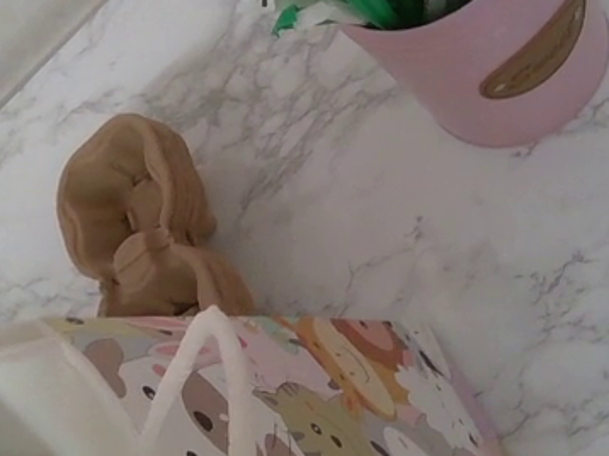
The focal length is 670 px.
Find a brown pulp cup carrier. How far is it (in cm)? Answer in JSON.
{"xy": [143, 213], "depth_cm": 50.0}
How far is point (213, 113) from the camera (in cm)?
52.3
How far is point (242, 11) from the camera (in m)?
0.521
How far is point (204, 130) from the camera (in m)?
0.525
